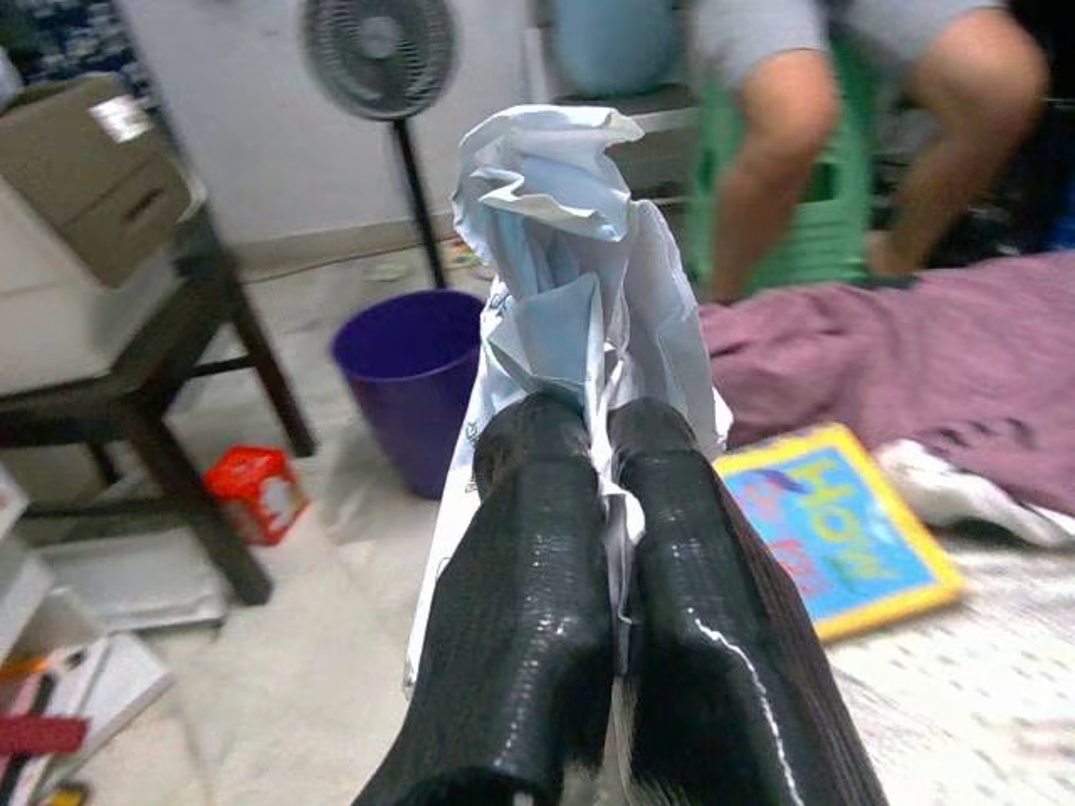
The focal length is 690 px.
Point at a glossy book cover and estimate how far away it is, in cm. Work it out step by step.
Pixel: (840, 529)
Edges: (786, 436), (899, 620)
Size in pixels = √((899 - 786)² + (620 - 436)²) = 216 px
Real size ≈ 16.7 cm
Distance = focal length · real size / size in pixels = 690 · 16.7 / 216 = 53.3 cm
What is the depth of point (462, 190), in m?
0.096
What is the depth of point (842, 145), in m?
1.177
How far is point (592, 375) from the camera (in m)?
0.094
